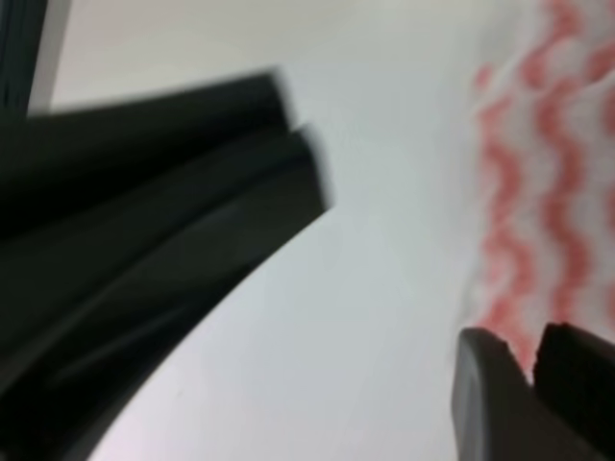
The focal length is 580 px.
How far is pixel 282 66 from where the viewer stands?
0.19m

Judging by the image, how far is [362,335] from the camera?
0.19m

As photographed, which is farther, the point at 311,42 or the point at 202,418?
the point at 202,418

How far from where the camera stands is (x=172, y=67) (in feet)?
0.73

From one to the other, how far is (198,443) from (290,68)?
0.15 metres

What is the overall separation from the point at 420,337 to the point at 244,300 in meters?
0.07

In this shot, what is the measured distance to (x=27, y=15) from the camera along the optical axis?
10.53 inches

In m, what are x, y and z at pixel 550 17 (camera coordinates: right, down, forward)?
(0.062, -0.057, 0.145)

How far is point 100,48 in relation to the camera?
0.25m

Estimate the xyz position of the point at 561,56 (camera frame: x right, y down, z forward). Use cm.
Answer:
(6.5, -4.7, 14.5)

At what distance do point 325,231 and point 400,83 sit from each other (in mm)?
52

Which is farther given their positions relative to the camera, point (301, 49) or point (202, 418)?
point (202, 418)

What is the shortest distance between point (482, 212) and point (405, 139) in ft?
0.10

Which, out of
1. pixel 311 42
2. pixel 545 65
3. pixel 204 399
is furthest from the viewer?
pixel 204 399

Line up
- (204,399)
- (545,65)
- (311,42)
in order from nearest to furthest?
(545,65) < (311,42) < (204,399)

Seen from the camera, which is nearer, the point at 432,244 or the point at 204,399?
the point at 432,244

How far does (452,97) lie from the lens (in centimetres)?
16.1

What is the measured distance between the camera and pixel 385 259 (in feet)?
0.59

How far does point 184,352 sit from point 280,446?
5.5 cm

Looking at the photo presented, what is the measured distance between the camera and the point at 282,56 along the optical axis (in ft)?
0.63

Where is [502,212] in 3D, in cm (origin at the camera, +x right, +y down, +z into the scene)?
(5.5, -0.9, 15.7)

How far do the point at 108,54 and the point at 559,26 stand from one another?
0.575ft

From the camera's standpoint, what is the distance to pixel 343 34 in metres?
0.18
